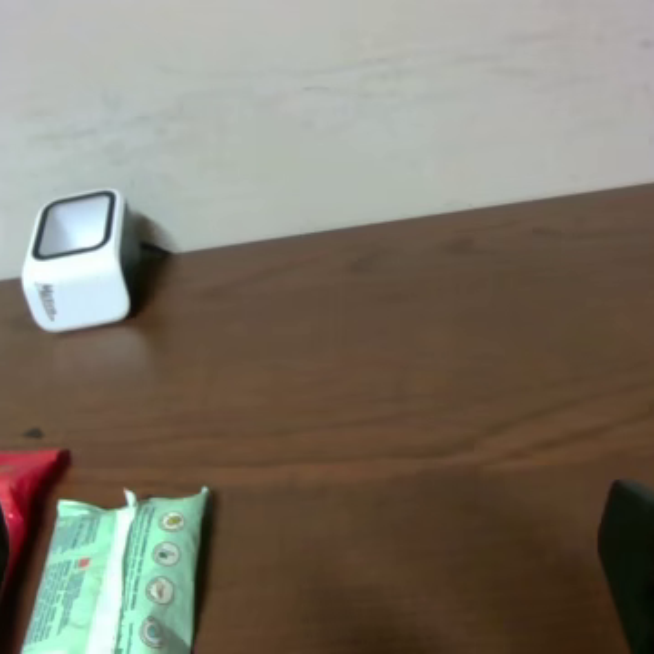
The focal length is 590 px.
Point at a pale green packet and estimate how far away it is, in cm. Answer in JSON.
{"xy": [115, 591], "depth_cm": 25.3}
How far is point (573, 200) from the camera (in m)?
0.571
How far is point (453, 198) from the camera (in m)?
0.594
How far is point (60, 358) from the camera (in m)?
0.487
